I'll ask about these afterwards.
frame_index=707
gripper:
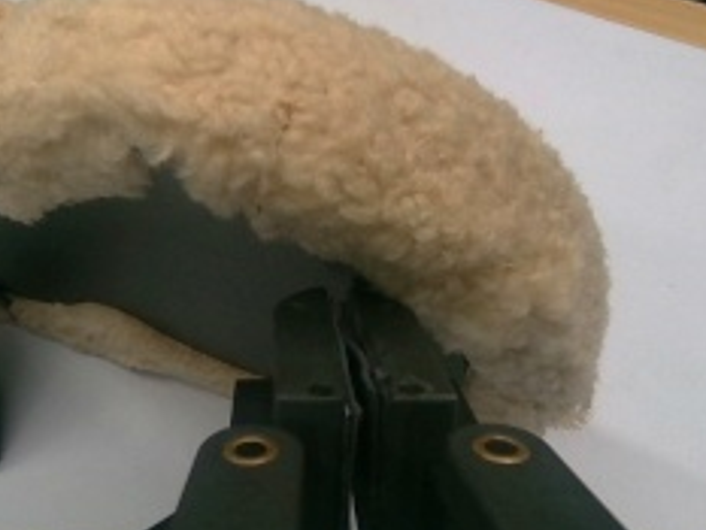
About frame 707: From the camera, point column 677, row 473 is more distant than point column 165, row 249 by 5.3 cm.
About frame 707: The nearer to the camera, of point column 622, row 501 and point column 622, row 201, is point column 622, row 501.
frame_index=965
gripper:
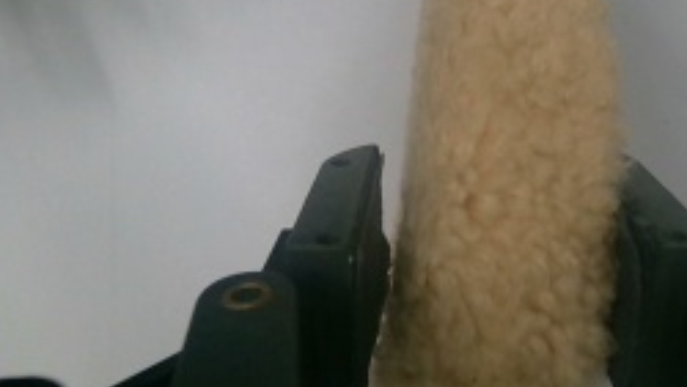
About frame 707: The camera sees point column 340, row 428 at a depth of 7.6 cm.
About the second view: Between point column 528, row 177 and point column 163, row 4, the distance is 21.4 cm.
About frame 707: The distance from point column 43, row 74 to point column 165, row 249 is 5.4 cm.
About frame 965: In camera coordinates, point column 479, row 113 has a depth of 8.8 cm.
